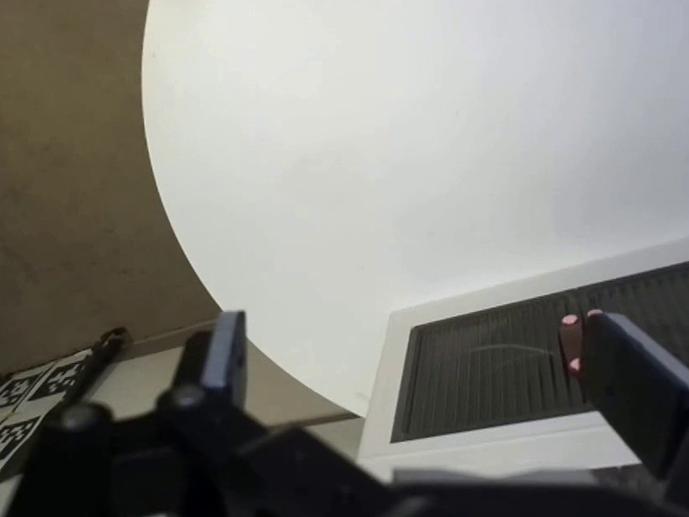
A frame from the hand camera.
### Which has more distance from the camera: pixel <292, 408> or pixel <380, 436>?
pixel <292, 408>

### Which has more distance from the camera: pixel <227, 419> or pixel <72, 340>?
pixel <72, 340>

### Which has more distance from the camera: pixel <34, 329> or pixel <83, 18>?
pixel <34, 329>

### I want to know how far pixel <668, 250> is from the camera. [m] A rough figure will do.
0.7 m

